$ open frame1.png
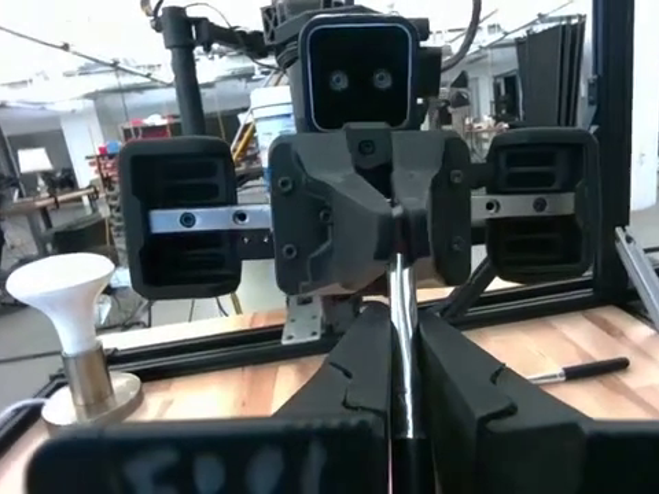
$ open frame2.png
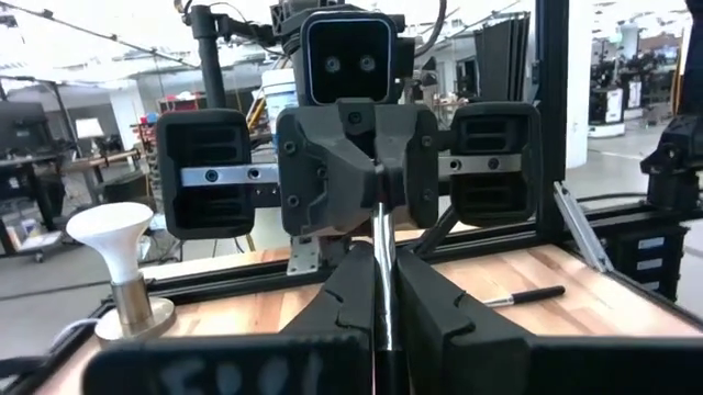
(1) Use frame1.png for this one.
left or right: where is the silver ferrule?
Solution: Left
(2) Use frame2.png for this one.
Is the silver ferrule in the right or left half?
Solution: Left
